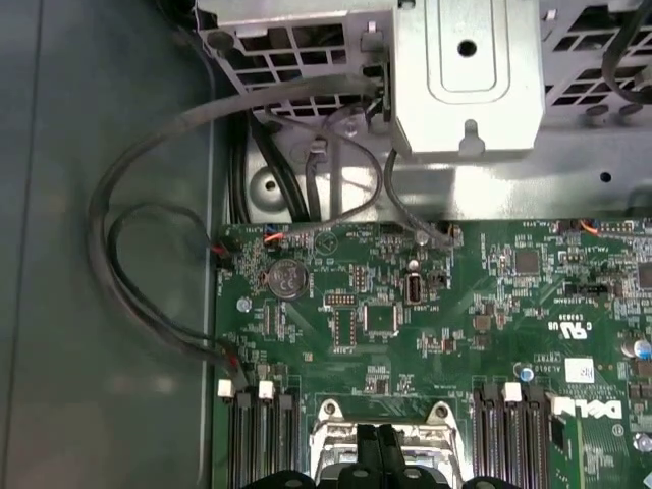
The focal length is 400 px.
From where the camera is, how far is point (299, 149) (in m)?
0.242

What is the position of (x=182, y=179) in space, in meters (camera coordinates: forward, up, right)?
(0.190, 0.033, -0.068)

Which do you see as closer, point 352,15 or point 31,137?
point 31,137

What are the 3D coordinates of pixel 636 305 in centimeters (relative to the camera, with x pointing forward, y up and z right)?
(19.5, -2.7, 15.2)

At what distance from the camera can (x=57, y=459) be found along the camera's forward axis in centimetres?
11.2

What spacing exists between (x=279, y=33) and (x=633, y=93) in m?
0.155

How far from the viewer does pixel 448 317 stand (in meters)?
0.205

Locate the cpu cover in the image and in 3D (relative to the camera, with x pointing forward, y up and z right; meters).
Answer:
[428,430], at (0.194, -0.088, 0.049)

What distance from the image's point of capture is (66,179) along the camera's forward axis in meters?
0.117

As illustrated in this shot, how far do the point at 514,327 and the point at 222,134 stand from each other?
0.630ft

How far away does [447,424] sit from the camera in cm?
19.7

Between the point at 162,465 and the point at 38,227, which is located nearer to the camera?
the point at 38,227

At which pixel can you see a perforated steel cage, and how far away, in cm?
[583,61], 17.3 cm

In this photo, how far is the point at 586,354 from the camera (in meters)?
0.195

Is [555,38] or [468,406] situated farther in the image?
[468,406]

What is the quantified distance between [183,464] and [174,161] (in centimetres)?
14.1

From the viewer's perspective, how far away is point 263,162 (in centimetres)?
24.3

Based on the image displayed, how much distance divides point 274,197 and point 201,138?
0.052 m

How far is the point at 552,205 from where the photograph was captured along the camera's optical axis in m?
0.218
